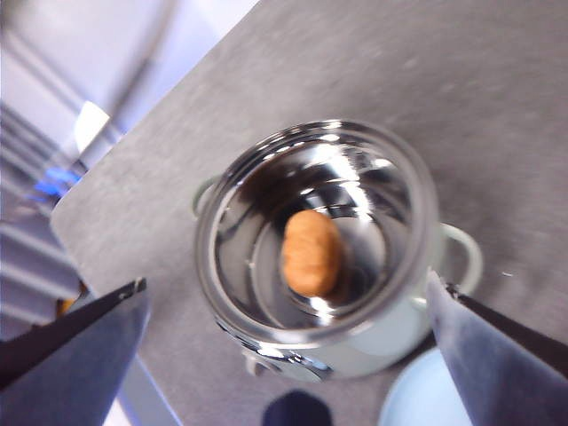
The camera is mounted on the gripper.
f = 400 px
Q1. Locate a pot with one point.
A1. (355, 347)

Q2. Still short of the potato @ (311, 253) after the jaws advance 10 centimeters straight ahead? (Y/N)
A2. Y.

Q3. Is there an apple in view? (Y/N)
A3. N.

